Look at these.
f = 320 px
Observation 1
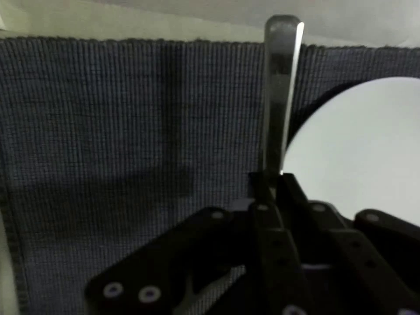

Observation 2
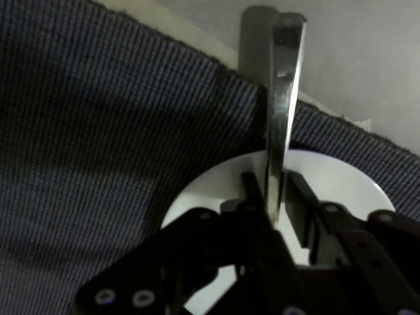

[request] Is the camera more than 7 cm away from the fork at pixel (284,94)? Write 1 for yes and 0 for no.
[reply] 1
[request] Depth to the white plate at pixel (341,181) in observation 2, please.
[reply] about 16.4 cm
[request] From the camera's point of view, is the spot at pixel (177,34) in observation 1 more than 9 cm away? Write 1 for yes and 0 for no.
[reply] 1
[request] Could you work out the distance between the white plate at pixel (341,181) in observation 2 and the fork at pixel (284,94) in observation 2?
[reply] about 5.8 cm
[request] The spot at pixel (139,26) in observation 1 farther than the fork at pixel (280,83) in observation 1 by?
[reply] about 5.8 cm
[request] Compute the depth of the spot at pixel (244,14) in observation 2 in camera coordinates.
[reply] about 14.6 cm
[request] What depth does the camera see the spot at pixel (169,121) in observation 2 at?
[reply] about 16.8 cm
